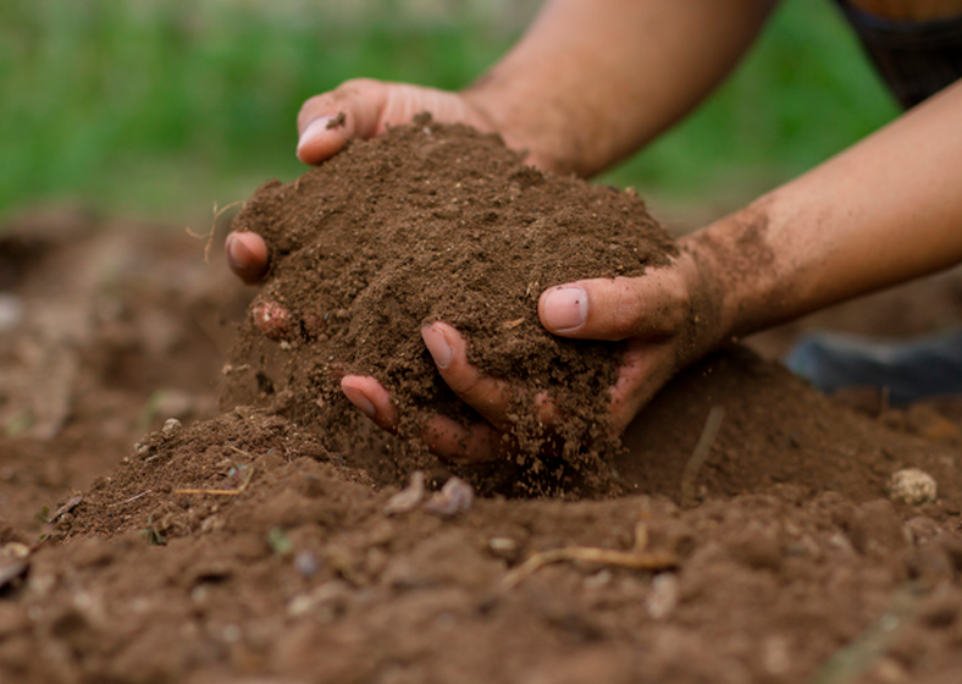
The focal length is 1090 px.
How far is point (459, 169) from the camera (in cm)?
52.2
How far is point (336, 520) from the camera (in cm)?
38.7
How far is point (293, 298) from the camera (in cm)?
50.7
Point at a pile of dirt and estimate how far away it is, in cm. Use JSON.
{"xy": [447, 270], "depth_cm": 47.1}
